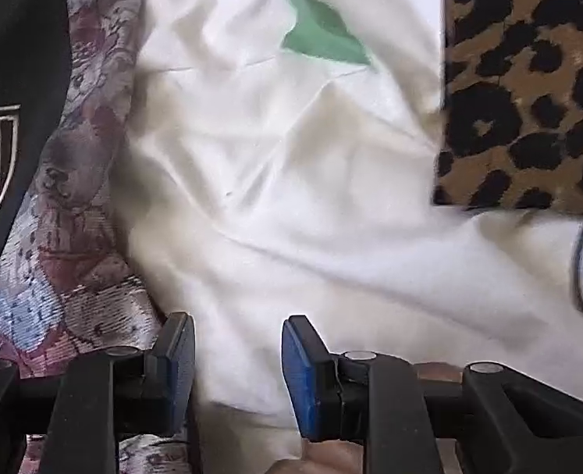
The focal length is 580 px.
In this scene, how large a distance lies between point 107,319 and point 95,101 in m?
0.103

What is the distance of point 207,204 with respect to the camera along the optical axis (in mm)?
232

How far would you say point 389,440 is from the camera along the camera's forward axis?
0.072 m

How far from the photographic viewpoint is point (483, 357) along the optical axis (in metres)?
0.180

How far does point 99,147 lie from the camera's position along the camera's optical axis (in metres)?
0.250

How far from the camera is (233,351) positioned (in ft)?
0.694

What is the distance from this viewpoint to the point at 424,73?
21.5 cm

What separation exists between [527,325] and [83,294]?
0.168m

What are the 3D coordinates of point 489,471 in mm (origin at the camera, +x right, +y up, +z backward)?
(27, -32, -71)

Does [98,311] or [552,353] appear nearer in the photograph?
[552,353]

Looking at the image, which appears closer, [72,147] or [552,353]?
[552,353]

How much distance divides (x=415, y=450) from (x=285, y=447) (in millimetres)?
146

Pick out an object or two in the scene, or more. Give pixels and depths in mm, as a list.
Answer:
- white bedding (292,130): 224 mm

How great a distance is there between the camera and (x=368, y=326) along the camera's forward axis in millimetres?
196

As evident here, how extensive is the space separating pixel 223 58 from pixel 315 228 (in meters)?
0.099

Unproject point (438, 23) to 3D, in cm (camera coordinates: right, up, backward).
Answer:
(6.0, 8.5, -21.8)

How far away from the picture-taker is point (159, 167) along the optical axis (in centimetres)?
24.5

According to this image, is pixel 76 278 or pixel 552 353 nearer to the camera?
pixel 552 353
